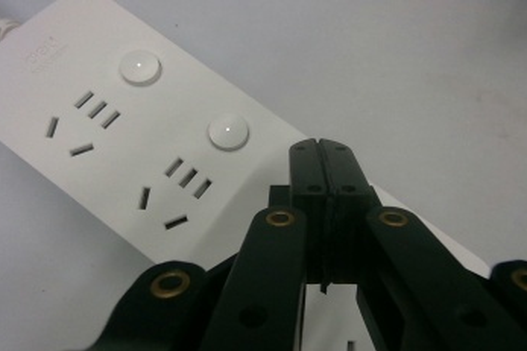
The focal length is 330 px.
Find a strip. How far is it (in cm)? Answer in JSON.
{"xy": [100, 143], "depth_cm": 11.6}
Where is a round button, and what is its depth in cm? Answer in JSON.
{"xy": [228, 131], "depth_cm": 12.1}
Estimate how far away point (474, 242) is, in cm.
15.3
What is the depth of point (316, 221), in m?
0.08
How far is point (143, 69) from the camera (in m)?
0.12
